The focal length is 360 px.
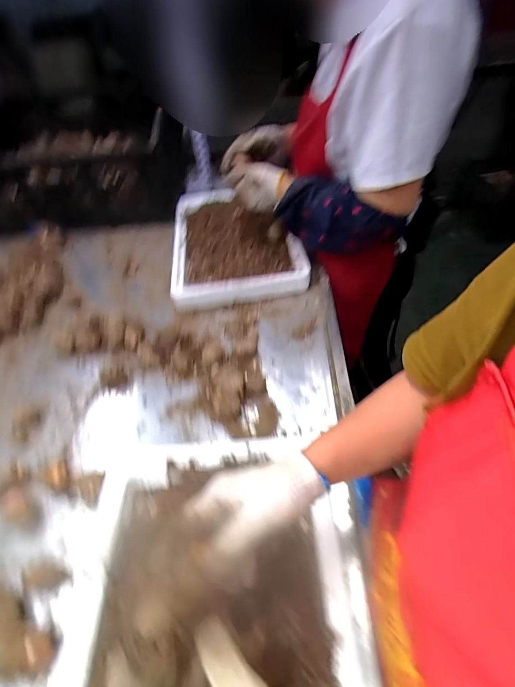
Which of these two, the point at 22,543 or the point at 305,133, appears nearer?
the point at 22,543

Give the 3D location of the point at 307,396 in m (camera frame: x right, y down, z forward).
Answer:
(0.084, 0.089, 0.594)

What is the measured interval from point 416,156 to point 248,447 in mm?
486

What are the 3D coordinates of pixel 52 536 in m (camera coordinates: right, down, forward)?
(-0.283, 0.266, 0.489)

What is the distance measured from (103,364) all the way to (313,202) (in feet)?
1.648

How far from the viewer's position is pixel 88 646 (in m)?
0.380

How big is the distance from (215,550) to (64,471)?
0.360 meters

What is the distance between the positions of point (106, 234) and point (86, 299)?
0.264 metres

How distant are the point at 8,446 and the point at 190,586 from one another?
0.478m

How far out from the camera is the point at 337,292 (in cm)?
76.4

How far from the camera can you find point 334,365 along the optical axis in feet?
2.021

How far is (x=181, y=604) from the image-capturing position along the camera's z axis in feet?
0.882

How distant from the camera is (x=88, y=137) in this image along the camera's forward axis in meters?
1.034

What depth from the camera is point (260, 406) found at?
594 millimetres

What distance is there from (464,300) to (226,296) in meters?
0.531

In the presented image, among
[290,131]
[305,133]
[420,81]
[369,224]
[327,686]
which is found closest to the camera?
[327,686]

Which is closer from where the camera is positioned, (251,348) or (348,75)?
(348,75)

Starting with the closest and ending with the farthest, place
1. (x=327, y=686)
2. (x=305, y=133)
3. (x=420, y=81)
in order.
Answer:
1. (x=327, y=686)
2. (x=420, y=81)
3. (x=305, y=133)

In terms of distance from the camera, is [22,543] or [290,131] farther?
[290,131]

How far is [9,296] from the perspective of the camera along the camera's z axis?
2.553 ft

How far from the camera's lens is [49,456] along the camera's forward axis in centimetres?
57.5

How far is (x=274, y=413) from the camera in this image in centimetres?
58.5

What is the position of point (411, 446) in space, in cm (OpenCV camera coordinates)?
(14.7, 9.9, 34.2)
